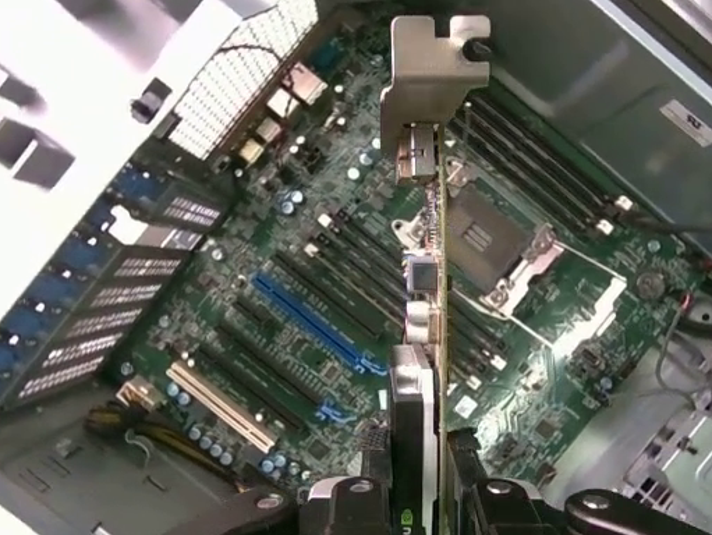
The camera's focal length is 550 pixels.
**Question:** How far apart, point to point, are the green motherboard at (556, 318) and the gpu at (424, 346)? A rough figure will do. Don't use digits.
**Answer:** ten inches

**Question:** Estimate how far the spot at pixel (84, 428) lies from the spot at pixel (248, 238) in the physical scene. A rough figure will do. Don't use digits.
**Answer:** six inches

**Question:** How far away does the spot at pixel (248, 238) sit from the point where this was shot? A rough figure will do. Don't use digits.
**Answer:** fifteen inches

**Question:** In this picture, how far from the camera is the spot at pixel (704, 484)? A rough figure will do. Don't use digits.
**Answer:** twelve inches

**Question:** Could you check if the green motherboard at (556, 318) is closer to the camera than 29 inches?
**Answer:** yes

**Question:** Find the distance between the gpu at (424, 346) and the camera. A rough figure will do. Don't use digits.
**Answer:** six inches

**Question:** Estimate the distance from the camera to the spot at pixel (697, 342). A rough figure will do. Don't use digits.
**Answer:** fifteen inches

